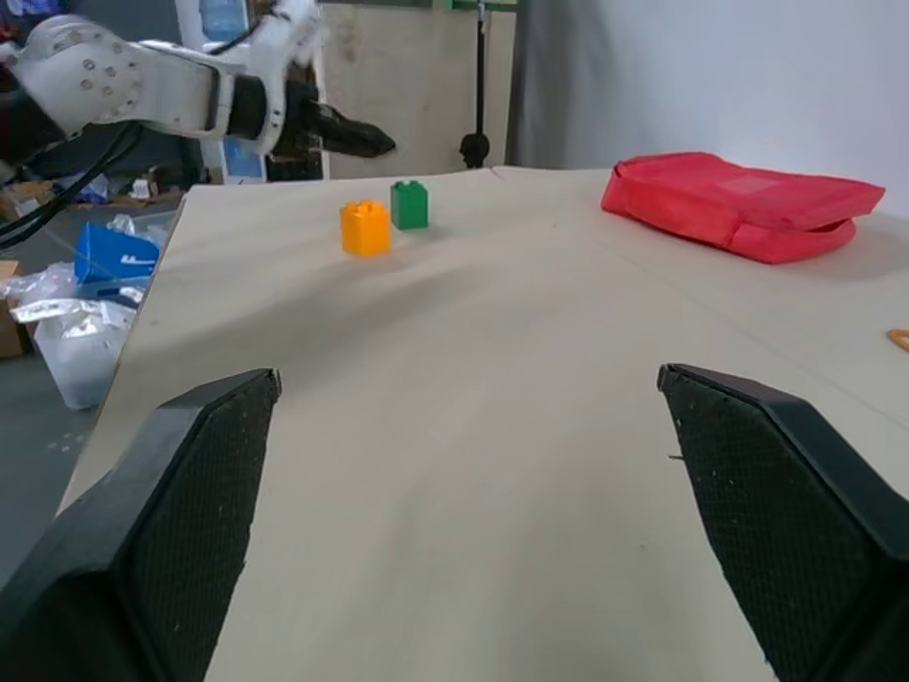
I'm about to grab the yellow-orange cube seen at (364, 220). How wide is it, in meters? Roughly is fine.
0.04
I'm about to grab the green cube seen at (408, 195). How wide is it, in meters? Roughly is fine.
0.03
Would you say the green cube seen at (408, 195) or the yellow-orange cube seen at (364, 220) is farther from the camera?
green cube
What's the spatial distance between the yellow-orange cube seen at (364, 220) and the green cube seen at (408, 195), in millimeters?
91
